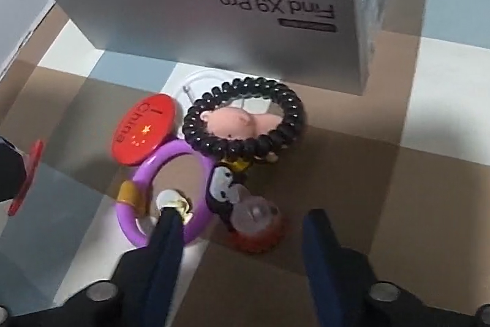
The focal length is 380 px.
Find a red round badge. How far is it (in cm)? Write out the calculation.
Position in the image: (147, 124)
Edges: (112, 156), (174, 101)
Span in pixels = sqrt((174 - 112)^2 + (156 - 101)^2) = 83 px
Physical span ≈ 4.2 cm
Depth = focal length * physical span / span in pixels = 380 * 4.2 / 83 = 19.2 cm
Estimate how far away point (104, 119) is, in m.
0.207
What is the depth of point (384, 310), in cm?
6.9
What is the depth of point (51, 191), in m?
0.192
